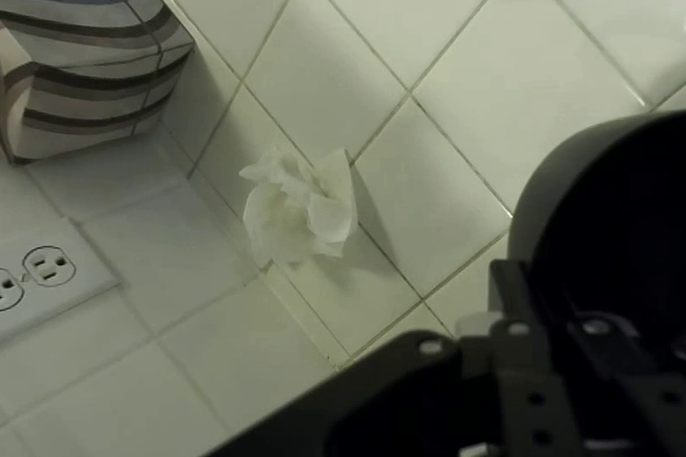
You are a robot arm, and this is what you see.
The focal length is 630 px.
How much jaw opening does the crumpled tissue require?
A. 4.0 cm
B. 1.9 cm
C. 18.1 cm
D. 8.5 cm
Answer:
D.
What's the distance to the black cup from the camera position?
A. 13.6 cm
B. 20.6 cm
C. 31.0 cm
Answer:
B.
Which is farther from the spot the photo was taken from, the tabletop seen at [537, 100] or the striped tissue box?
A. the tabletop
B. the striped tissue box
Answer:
B.
